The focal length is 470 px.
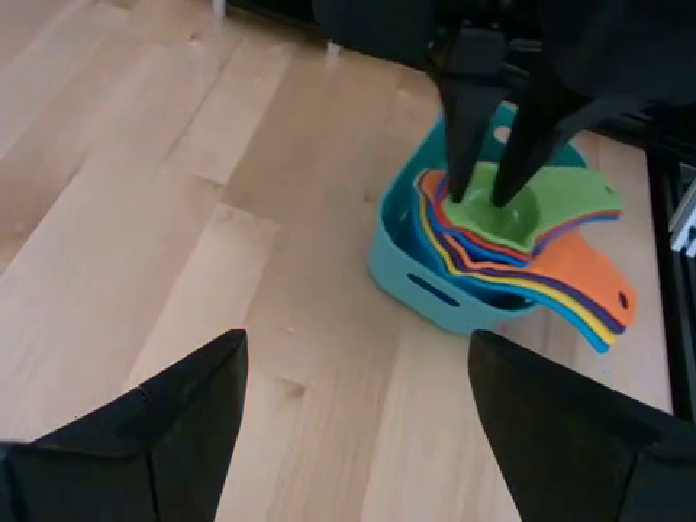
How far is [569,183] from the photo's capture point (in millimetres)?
292

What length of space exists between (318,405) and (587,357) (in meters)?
0.19

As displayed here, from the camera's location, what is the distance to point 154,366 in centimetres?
25.6

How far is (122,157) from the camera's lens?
0.32 meters

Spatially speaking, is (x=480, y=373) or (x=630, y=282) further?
(x=630, y=282)

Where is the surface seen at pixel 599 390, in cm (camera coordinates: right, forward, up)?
(4.0, 7.8, -2.1)

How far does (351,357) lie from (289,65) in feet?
0.85

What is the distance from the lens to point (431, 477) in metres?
0.26

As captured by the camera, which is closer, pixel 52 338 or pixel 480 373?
pixel 480 373

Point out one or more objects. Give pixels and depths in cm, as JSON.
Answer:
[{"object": "green cup", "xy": [541, 210], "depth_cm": 27.3}, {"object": "teal basket", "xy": [403, 268], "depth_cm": 27.7}, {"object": "orange handle", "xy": [585, 268], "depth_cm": 26.4}]

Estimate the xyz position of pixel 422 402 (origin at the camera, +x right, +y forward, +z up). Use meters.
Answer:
(0.044, 0.285, -0.085)

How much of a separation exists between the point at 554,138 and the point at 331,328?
0.16 meters

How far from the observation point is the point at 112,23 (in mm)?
381

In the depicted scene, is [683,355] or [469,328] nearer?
[469,328]

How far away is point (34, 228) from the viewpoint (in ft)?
0.91

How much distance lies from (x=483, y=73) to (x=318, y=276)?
16.1 cm

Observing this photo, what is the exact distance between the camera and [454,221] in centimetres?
26.1

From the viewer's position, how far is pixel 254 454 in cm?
24.7
